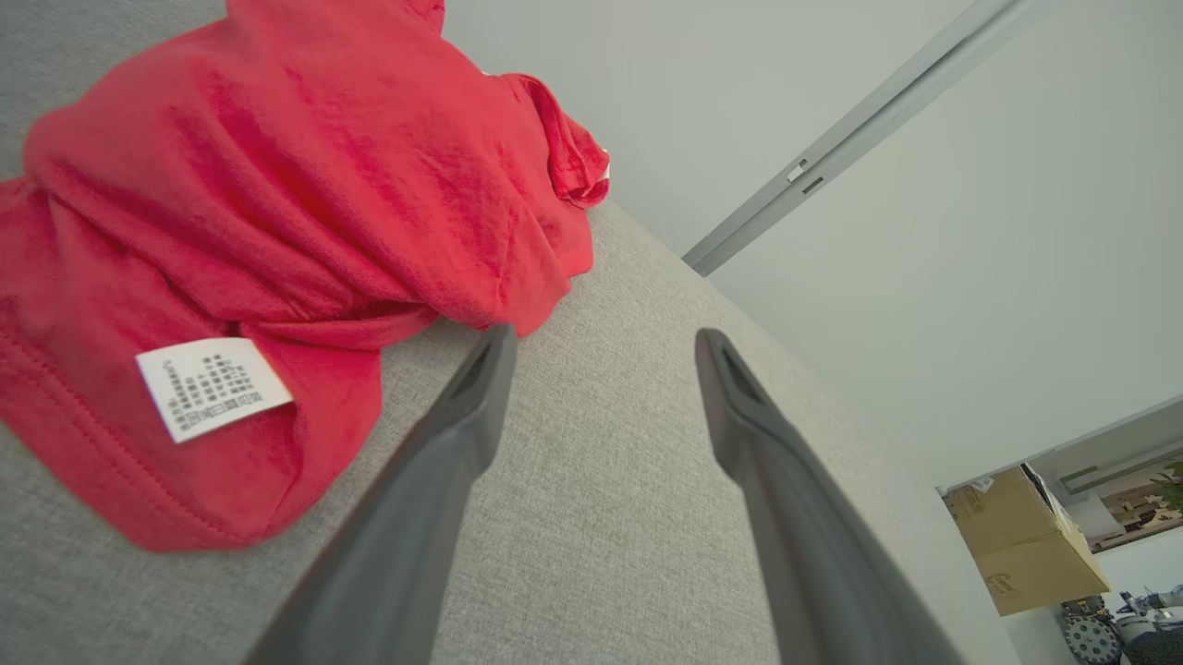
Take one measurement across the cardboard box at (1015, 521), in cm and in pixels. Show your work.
Physical size ≈ 34.8 cm
Edge pixels: (993, 476), (1056, 604)
Size in pixels = √((1056 − 993)² + (604 − 476)²) = 143 px
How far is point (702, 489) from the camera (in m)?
0.259
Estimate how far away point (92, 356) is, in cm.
10.7
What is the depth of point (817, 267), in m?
0.785
